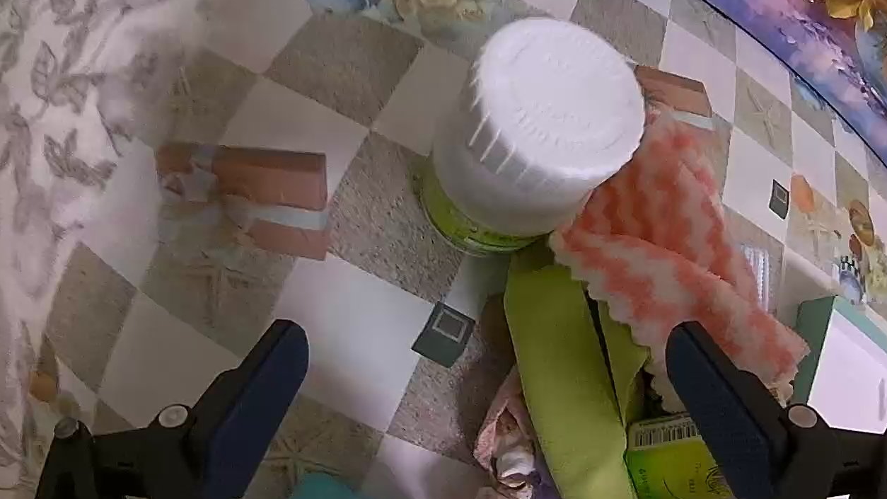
The white-capped jar @ (542, 132) width in mm?
Answer:
About 45 mm.
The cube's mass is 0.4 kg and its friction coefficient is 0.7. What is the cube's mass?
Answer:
0.4 kg
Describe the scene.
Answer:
Two dark gripper fingers reach over a table covered with a patterned, checkered cloth. A white plastic jar with a ridged lid stands near a pink and white fuzzy cloth and a yellow-green strip of fabric. A small dark cube and a yellow-green package with a barcode are also in view.
How much distance separates the camera from the white-capped jar @ (542, 132) in mm?
Answer:
The depth is 106 mm.
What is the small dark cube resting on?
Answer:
The checkered tablecloth
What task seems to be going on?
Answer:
The gripper seems to be approaching a cluttered tabletop, perhaps to pick something up.
